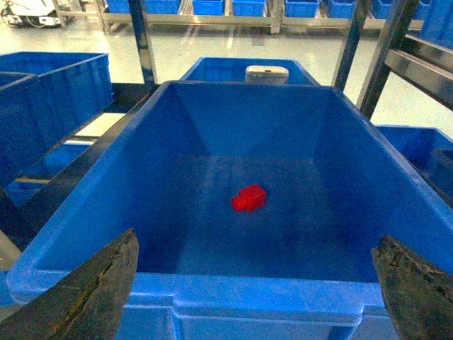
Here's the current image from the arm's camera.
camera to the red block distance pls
19.4in
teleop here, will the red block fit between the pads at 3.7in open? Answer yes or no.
yes
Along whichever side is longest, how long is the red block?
2.6in
